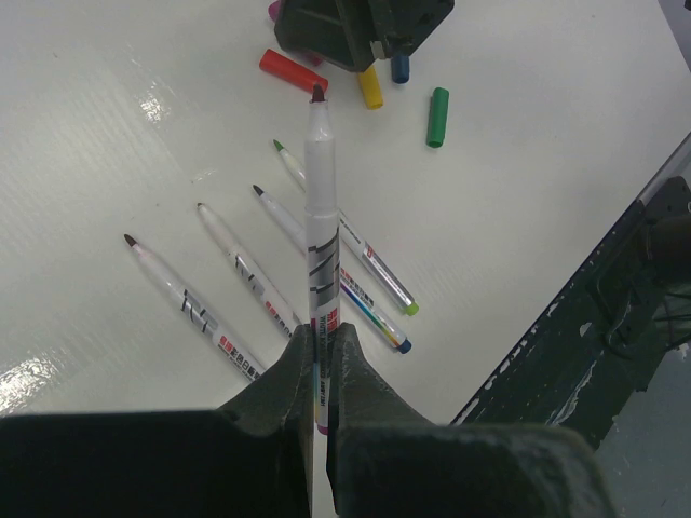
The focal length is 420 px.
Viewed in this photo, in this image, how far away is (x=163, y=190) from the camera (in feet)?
0.703

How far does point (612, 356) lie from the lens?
14.06 inches

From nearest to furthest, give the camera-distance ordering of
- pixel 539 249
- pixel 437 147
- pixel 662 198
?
pixel 437 147
pixel 539 249
pixel 662 198

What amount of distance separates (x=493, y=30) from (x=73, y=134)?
319mm

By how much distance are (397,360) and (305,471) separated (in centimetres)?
19.5

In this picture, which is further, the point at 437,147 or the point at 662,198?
the point at 662,198

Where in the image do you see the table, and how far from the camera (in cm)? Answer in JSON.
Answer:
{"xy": [131, 107], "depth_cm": 21.2}

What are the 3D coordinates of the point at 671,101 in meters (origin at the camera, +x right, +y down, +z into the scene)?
(0.361, -0.181, 0.469)

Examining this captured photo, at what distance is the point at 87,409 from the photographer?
7.41 inches

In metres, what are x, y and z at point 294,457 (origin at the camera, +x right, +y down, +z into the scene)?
(-0.009, 0.030, 0.064)

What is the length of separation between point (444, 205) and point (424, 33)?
0.398 ft

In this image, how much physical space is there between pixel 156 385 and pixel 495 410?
8.69 inches

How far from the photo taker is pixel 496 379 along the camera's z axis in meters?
0.298

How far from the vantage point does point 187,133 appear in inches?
8.79

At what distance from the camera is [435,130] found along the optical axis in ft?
0.961

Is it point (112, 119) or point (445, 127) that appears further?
point (445, 127)

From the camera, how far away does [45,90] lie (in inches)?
7.70

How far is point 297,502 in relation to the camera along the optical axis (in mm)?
69
